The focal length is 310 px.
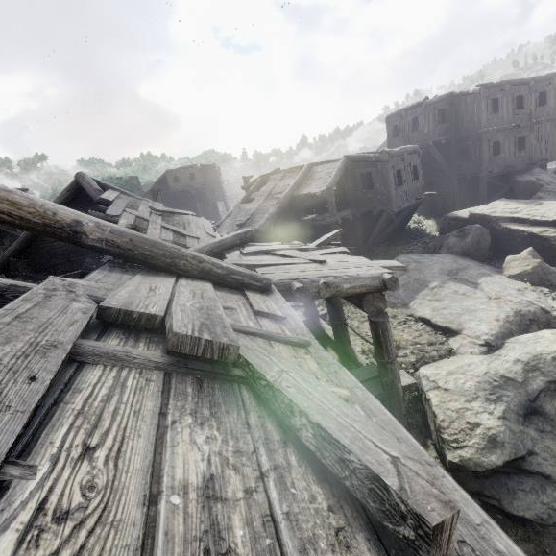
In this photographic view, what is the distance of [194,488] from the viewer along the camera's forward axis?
1218 mm

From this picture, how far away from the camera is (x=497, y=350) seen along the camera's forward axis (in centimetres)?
751

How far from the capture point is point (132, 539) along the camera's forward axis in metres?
0.98

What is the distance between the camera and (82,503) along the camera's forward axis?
1.03m

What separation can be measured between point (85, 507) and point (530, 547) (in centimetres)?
715

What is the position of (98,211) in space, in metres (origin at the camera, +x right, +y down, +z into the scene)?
(-5.73, -2.14, 9.98)

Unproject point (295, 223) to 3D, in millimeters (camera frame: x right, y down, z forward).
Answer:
(1021, -3181, 17620)

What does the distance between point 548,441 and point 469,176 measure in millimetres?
20752

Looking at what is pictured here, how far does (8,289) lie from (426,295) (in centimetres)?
1117

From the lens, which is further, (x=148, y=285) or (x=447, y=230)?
(x=447, y=230)

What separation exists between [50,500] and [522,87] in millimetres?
29694

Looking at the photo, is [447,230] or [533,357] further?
[447,230]

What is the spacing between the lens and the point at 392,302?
11.5 metres

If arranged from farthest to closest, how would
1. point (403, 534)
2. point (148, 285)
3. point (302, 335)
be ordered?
point (302, 335)
point (148, 285)
point (403, 534)

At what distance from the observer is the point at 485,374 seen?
6.64 m

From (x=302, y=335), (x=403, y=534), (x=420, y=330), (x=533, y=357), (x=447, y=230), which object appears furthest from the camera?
(x=447, y=230)

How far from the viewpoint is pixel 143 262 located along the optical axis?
13.9 feet

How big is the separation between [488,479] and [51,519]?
7321 millimetres

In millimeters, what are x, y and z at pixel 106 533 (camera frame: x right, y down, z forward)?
(-517, 770, 971)

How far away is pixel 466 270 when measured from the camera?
1144cm

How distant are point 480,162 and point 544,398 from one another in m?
19.6

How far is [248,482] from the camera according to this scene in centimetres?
133

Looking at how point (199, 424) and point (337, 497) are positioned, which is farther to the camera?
point (199, 424)
